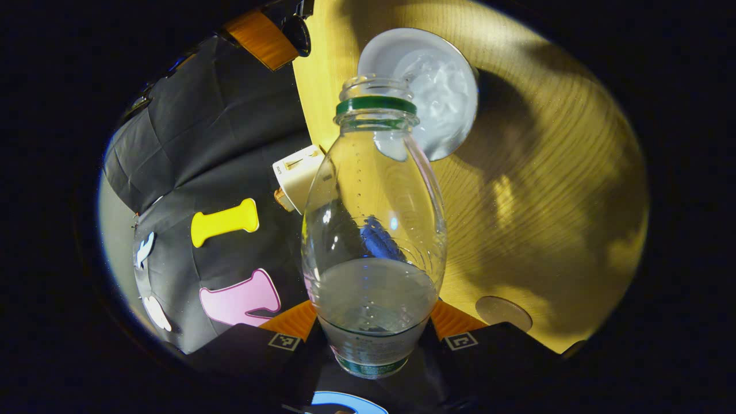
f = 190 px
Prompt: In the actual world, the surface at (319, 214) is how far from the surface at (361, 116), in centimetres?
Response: Somewhere around 4.7 cm.

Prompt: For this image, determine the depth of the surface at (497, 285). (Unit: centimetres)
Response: It's about 14.6 cm away.

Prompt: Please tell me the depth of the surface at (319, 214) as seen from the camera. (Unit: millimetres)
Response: Depth: 69 mm.

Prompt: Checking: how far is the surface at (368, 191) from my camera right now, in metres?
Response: Roughly 0.063 m.

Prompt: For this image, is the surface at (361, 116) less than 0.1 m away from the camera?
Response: Yes

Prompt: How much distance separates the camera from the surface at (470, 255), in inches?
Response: I'd estimate 6.9 in.

